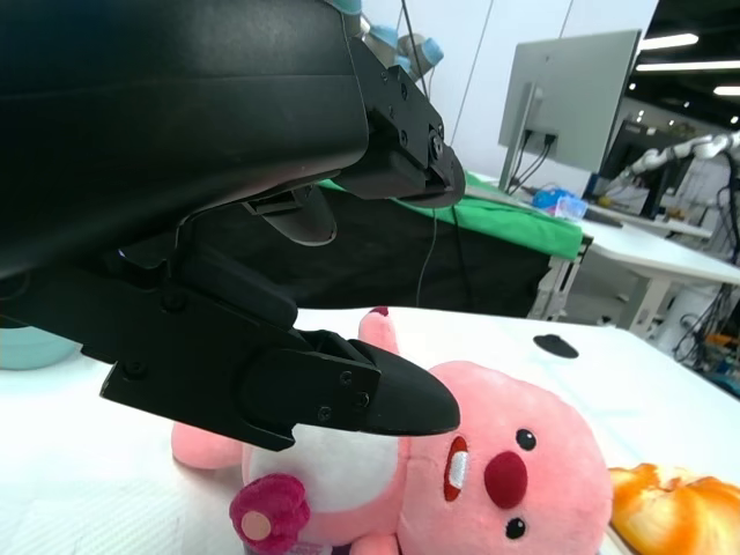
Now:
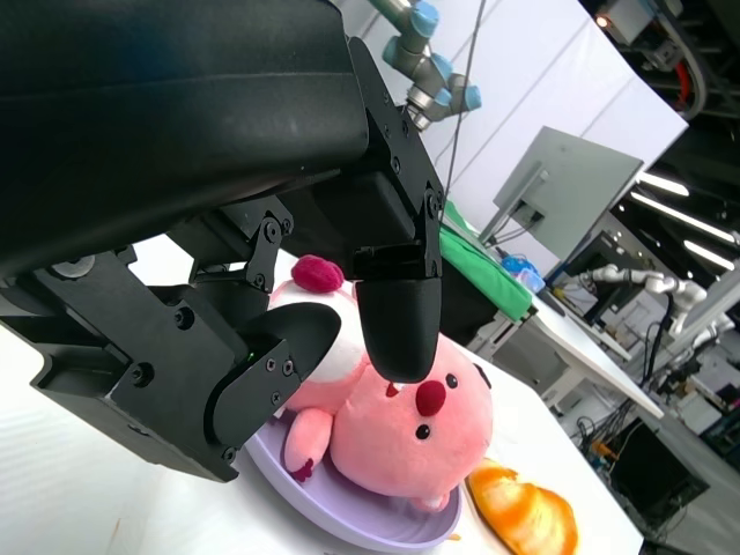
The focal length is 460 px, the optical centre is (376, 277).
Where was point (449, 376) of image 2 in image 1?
[519, 434]
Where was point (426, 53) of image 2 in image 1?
[363, 30]
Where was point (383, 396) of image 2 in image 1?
[441, 502]
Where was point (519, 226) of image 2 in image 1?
[536, 156]
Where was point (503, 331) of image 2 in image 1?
[565, 274]
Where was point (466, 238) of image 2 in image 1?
[486, 196]
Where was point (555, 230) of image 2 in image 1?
[575, 145]
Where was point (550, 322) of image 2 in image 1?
[611, 242]
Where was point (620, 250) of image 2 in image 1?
[650, 131]
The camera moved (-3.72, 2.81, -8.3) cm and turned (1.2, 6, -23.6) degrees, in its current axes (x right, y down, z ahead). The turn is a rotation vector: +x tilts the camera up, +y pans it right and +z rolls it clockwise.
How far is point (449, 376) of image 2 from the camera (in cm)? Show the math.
Match in image 1: (519, 434)
Lens distortion: small
Without the rotation = (519, 434) rotated by (-1.2, -6, 23.6) degrees = (395, 476)
Parallax in y = 476 - 376 = 100 px
Pixels from centre = 476 - 277 = 199 px
Depth = (focal length × move down - pixels from centre × move ahead) / parallax = (460 × 2.81 - 199 × (-8.3)) / 100 = (1292.6 - (-1651.7)) / 100 = 2944.3 / 100 = 29.4 cm
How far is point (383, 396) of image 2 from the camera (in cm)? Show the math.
Match in image 1: (441, 502)
Lens distortion: small
Without the rotation = (441, 502) rotated by (-1.2, -6, 23.6) degrees = (296, 512)
Parallax in y = 512 - 396 = 116 px
Pixels from centre = 512 - 277 = 235 px
Depth = (focal length × move down - pixels from centre × move ahead) / parallax = (460 × 2.81 - 235 × (-8.3)) / 116 = (1292.6 - (-1950.5)) / 116 = 3243.1 / 116 = 28.0 cm
